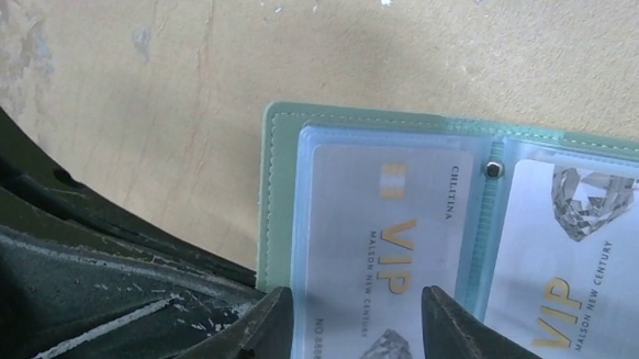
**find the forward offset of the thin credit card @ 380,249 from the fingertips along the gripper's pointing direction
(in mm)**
12 mm

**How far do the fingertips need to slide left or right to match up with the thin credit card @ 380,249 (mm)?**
right 8 mm

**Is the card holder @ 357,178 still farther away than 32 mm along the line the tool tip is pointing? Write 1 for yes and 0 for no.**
0

